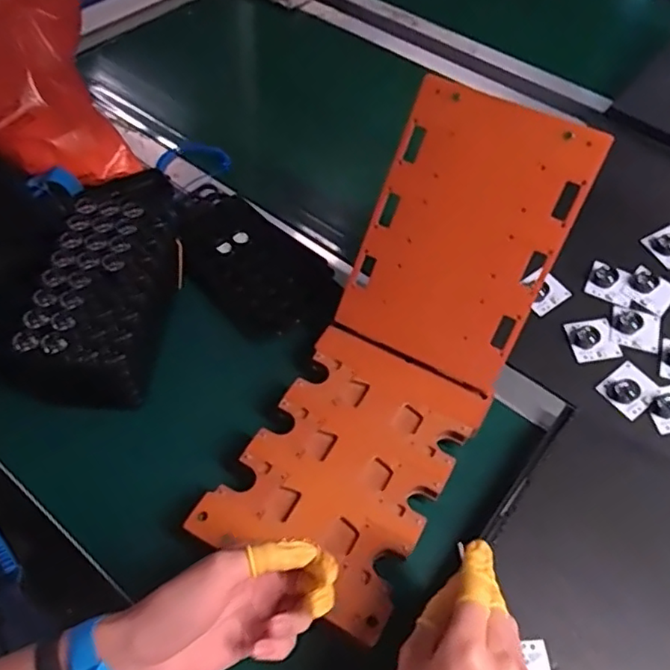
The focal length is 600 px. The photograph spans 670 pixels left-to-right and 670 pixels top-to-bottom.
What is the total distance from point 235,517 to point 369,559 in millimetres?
110

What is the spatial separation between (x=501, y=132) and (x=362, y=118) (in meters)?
0.630

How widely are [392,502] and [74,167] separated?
20.10 inches

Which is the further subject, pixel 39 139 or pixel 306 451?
pixel 39 139

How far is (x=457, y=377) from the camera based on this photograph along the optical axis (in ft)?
1.783

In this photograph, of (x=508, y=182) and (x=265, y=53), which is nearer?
(x=508, y=182)

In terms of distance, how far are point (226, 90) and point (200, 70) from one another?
0.177ft

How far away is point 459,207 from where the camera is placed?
51.7 centimetres

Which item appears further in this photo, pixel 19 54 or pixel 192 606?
pixel 19 54

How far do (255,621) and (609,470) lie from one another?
1.045ft

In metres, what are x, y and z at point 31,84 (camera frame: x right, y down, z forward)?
(-0.336, -0.277, 0.663)

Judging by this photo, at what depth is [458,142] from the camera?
0.504 meters

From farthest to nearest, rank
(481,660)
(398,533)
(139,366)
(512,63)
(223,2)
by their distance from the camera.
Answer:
(223,2) → (512,63) → (139,366) → (398,533) → (481,660)

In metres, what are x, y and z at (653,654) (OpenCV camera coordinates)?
(0.233, 0.233, 0.436)

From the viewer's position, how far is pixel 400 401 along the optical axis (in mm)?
541

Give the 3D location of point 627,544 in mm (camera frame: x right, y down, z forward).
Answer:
(235, 168, 481)

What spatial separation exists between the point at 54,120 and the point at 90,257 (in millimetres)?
207

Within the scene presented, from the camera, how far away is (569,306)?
63.7 cm

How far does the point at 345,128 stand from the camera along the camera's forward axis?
108.6 centimetres

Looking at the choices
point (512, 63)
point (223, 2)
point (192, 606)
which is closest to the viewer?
point (192, 606)

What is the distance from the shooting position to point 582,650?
1.415ft

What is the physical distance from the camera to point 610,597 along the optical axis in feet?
1.504

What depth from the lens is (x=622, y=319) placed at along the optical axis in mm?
622
